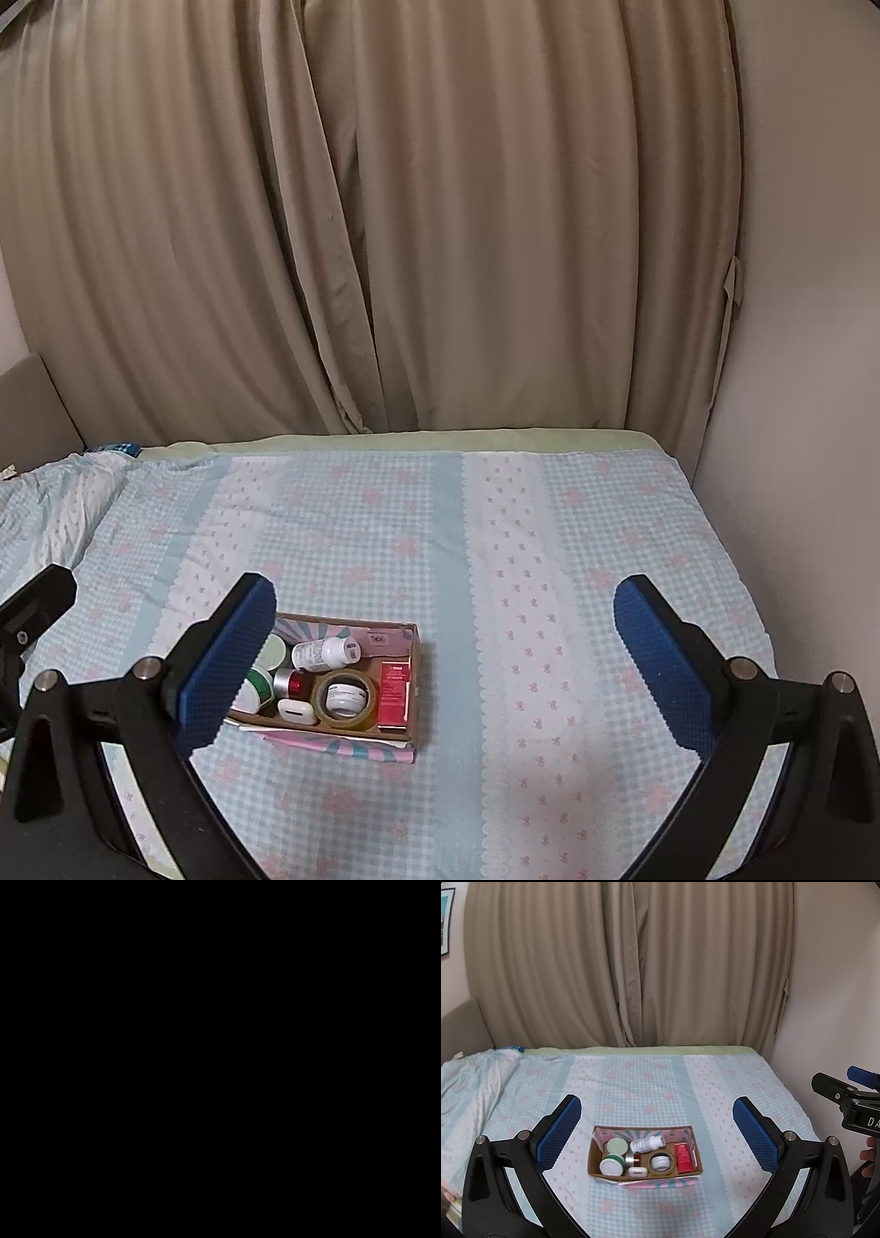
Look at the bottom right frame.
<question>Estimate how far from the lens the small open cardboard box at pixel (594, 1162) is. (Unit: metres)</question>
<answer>0.434</answer>
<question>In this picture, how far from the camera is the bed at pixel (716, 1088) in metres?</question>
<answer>0.770</answer>
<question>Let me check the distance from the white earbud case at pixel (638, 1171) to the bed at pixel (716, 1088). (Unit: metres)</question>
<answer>0.487</answer>
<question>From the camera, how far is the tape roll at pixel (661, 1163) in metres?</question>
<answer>0.476</answer>
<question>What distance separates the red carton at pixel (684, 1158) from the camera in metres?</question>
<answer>0.492</answer>
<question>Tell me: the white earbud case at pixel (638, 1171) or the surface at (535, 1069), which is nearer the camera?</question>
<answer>white earbud case at pixel (638, 1171)</answer>
